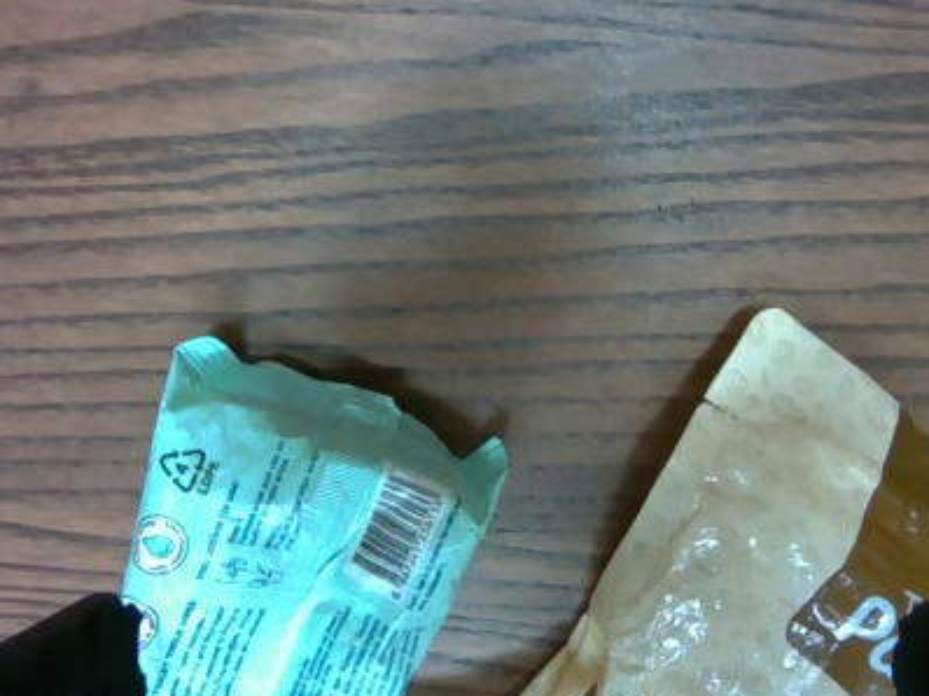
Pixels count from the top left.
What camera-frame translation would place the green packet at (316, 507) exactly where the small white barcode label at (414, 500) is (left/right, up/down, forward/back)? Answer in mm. right: 21 mm, up: 1 mm, forward: 2 mm
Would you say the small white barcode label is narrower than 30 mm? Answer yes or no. yes
